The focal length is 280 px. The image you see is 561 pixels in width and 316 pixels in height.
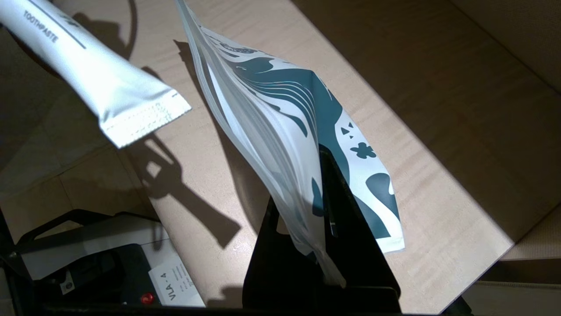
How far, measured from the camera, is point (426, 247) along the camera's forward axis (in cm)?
20.9

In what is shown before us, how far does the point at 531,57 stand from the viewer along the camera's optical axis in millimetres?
271

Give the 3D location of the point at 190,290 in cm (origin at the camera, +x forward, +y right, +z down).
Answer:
(65.3, -21.8, 30.5)

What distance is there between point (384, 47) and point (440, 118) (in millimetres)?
89

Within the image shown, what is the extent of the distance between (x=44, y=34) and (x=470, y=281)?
0.261 m

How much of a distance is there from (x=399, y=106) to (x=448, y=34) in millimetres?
112

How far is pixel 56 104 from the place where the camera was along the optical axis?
1.119 m

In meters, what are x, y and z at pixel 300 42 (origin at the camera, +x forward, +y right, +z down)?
(0.277, 0.015, -0.115)

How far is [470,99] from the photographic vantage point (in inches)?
10.29

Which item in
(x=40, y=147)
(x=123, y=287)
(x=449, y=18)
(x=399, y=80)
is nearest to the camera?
(x=399, y=80)

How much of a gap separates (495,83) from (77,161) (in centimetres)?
123.7

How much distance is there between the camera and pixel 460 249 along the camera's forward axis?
0.688ft

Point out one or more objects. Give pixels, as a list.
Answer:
- bag [285,145]

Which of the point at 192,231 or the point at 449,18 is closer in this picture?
the point at 192,231

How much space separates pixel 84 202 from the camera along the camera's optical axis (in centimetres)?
97.7

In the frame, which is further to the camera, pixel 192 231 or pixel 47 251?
pixel 47 251

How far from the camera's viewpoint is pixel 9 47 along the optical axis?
1.211 m

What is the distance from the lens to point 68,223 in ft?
2.371
